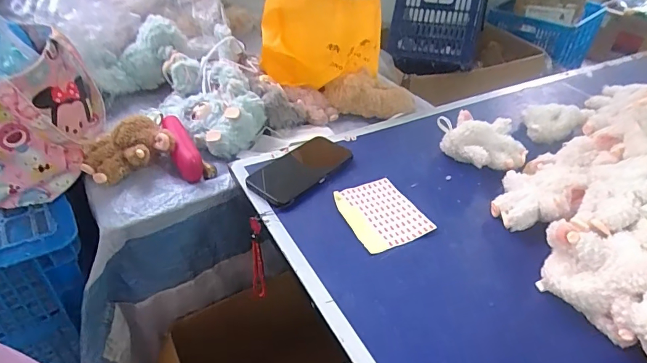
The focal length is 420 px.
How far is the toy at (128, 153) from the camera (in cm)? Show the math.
Opposite edges: (83, 172), (160, 126)
Real size across the line of sight: about 13.7 cm
Size in pixels = sqrt((160 - 83)^2 + (172 - 126)^2) = 90 px
Depth = focal length * real size / size in pixels = 420 * 13.7 / 90 = 63.9 cm
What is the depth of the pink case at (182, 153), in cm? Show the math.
Opposite edges: (163, 116), (199, 181)
Real size across the line of sight: about 11.9 cm
Size in pixels = sqrt((199 - 163)^2 + (181 - 116)^2) = 74 px
Depth = focal length * real size / size in pixels = 420 * 11.9 / 74 = 67.5 cm
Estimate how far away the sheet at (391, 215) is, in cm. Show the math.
Opposite edges: (333, 193), (436, 227)
Real size across the line of sight: about 14.8 cm
Size in pixels = sqrt((436 - 333)^2 + (227 - 193)^2) = 108 px
Depth = focal length * real size / size in pixels = 420 * 14.8 / 108 = 57.6 cm
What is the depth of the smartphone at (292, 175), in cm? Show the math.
Opposite edges: (258, 195), (340, 145)
Real size across the line of sight: about 14.3 cm
Size in pixels = sqrt((340 - 258)^2 + (195 - 145)^2) = 96 px
Depth = focal length * real size / size in pixels = 420 * 14.3 / 96 = 62.6 cm
